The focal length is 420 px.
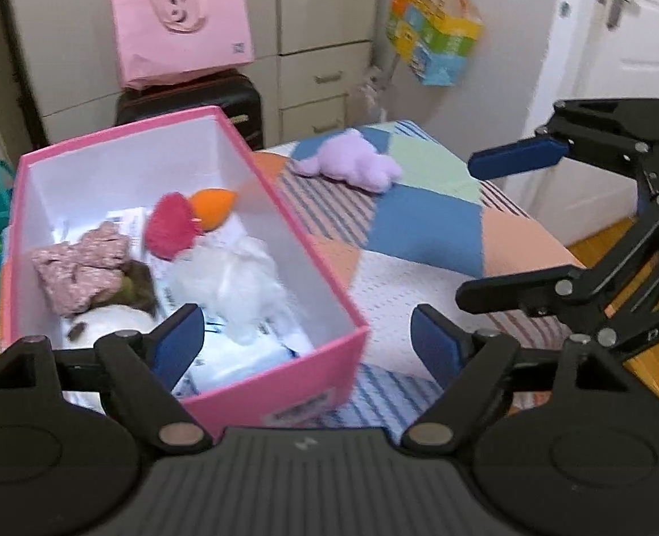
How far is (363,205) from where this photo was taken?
1.526ft

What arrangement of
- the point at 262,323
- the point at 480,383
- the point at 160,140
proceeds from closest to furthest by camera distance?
the point at 480,383, the point at 262,323, the point at 160,140

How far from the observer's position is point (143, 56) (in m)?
0.791

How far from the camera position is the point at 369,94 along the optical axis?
1271 millimetres

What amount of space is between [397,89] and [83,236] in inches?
46.42

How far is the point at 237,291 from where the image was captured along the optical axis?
29.6 centimetres

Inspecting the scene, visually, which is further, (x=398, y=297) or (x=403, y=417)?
(x=398, y=297)

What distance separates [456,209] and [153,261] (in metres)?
0.331

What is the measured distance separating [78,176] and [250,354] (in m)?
0.243

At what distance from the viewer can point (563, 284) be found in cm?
14.1

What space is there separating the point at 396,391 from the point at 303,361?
0.133m

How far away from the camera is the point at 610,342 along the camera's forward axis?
0.116 meters

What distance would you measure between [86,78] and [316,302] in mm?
956

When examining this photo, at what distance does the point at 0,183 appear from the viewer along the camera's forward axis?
731 mm

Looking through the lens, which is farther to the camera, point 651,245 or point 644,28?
point 644,28

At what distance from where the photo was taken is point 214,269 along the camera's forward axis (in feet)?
0.987

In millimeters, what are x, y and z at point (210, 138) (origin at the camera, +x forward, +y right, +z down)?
(405, -121, -130)

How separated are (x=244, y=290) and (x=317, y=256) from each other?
0.066 metres

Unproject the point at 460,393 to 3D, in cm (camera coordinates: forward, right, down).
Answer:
(7.6, 2.5, 2.4)

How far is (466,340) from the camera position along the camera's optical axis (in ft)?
0.376

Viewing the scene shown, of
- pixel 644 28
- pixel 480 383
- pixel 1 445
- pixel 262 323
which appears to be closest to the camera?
pixel 1 445

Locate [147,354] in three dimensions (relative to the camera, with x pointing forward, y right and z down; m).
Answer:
(0.109, -0.050, 0.025)
